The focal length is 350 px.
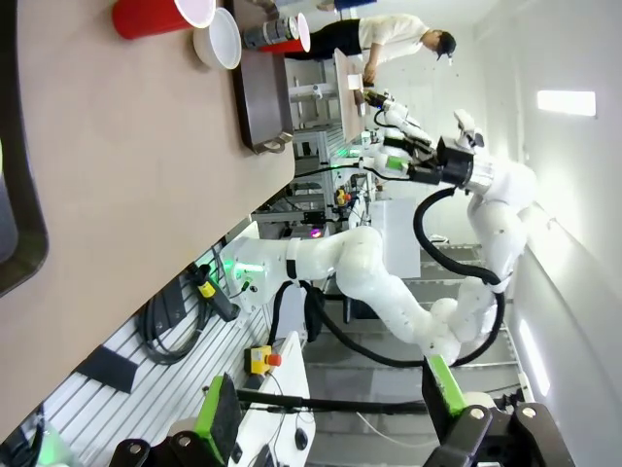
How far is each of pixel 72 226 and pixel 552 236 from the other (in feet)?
11.753

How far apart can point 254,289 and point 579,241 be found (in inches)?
110.37

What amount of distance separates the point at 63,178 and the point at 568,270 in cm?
338.3

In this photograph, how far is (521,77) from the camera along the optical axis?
3.066 metres

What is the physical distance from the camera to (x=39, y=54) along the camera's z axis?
26.1 centimetres

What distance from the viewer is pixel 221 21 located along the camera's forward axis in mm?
533

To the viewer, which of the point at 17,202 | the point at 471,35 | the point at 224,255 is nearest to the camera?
the point at 17,202

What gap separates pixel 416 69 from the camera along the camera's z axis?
160.87 inches

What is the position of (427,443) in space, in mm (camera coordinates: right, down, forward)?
(1016, 1654, 2442)

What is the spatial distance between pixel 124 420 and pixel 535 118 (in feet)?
12.943

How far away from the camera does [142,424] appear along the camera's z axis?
56.4 centimetres

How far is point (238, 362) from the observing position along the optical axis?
923mm

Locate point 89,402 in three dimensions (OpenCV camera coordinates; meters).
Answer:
(-0.368, 0.278, 0.486)

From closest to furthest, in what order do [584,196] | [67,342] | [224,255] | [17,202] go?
[17,202], [67,342], [224,255], [584,196]

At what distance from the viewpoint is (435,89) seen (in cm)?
412.9

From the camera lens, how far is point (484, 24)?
3.674 m

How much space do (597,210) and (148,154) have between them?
115.95 inches

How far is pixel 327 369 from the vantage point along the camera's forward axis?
3283 millimetres

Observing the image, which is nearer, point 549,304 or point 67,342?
point 67,342

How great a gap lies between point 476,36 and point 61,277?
5241mm

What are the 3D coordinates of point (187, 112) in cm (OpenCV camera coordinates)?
(-21.6, -23.9, 60.3)

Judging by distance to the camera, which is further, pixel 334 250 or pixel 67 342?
pixel 334 250

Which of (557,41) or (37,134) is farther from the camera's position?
(557,41)
